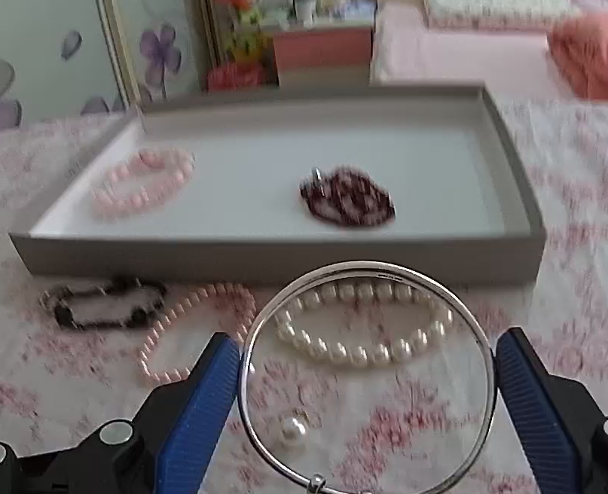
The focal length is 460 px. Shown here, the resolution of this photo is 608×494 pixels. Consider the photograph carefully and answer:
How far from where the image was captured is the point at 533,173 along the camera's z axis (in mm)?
297

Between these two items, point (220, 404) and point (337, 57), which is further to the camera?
point (337, 57)

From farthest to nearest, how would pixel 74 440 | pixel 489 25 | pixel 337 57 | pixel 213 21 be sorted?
pixel 213 21, pixel 337 57, pixel 489 25, pixel 74 440

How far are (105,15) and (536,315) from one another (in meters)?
1.686

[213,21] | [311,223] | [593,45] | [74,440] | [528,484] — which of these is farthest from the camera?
[213,21]

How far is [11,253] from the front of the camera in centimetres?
31.2

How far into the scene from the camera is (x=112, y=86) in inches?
59.84

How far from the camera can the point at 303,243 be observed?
0.220 metres

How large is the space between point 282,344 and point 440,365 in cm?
7.4

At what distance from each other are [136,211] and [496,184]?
0.252 m

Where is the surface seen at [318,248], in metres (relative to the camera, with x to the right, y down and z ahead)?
(0.007, 0.001, 0.220)

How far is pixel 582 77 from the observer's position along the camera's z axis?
1.056 meters

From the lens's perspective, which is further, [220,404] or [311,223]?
[311,223]

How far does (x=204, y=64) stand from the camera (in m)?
2.211

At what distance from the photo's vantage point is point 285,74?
1.989 meters

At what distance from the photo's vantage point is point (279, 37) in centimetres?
188.1

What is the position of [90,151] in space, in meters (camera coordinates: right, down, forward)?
(-0.181, -0.076, 0.356)

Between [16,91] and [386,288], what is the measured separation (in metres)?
1.280

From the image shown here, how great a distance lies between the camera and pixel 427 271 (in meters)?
0.220

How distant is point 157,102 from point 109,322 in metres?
0.250

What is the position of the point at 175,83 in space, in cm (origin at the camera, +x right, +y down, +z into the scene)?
(-59.3, -71.7, 194.0)

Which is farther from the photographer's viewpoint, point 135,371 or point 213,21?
point 213,21

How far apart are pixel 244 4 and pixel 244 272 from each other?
207.8 cm
